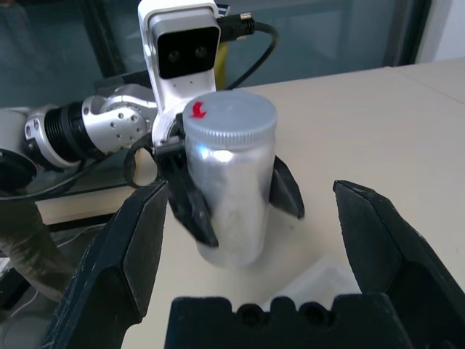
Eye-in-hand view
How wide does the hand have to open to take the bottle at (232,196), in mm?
Roughly 49 millimetres.
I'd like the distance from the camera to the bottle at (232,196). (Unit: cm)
Roughly 16.8 centimetres.
